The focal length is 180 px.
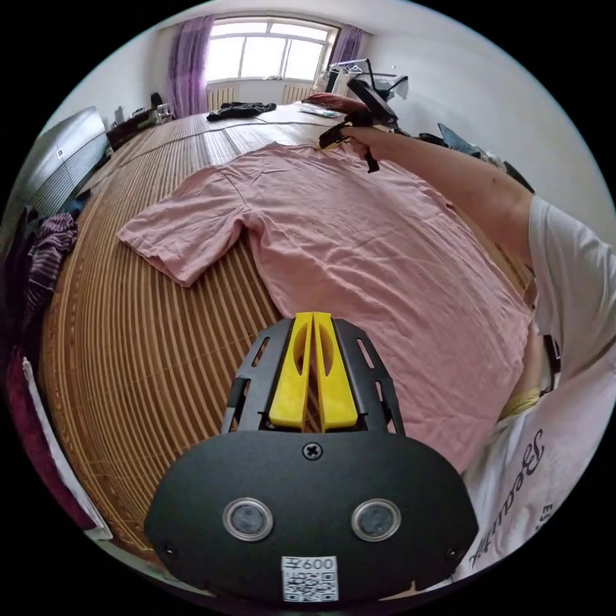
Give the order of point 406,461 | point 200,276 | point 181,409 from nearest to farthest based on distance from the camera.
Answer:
point 406,461 < point 181,409 < point 200,276

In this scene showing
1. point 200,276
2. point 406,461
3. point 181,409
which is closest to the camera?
point 406,461

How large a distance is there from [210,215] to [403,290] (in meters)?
0.407

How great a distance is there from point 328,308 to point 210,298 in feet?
0.605

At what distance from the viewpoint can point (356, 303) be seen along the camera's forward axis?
11.18 inches

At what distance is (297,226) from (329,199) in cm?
14.3

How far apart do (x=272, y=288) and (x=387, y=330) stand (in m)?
0.194

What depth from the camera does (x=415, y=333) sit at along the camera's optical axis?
0.285 m

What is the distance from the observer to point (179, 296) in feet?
0.804

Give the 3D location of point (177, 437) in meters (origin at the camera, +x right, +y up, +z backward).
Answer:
(-0.184, -0.168, -0.172)

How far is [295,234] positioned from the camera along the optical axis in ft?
1.017

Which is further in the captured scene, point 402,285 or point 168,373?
point 402,285

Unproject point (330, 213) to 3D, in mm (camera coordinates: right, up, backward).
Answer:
(42, 223, -361)

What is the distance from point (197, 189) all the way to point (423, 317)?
57.2cm

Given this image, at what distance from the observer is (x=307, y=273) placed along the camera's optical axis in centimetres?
28.9

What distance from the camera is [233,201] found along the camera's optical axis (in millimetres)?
323

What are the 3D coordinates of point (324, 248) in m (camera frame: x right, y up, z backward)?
(0.022, 0.117, -0.306)

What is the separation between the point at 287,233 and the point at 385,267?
19.5 cm

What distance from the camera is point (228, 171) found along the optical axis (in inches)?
14.24

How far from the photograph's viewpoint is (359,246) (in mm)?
332

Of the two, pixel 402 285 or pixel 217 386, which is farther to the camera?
pixel 402 285

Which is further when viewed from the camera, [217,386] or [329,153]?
[329,153]

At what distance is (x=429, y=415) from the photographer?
0.770 ft
